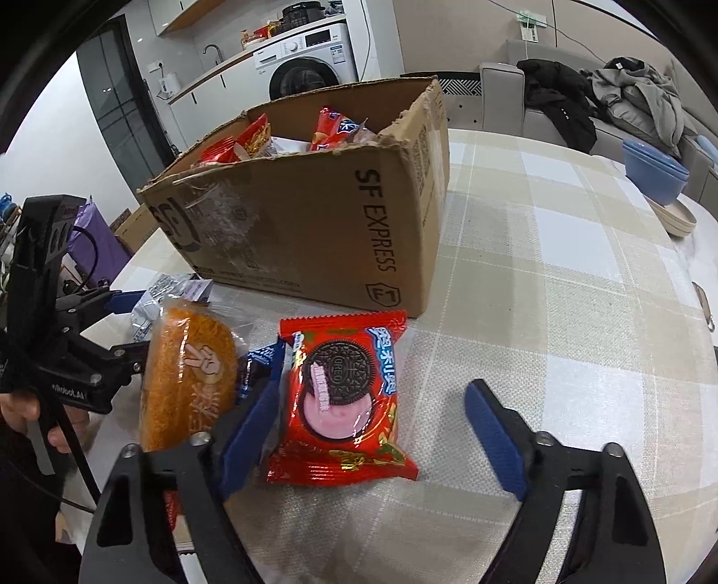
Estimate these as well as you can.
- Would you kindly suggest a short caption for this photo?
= Grippers and packaged snacks on a checked tablecloth
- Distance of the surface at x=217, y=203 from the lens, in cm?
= 12.2
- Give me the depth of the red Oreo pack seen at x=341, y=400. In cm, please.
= 11.1
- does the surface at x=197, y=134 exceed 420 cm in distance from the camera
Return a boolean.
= false
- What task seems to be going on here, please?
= Apparently sorting or packing snacks with grippers.
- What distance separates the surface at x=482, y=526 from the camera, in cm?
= 8.9
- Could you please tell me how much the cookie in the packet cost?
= Sorry, the photo can't show its price.
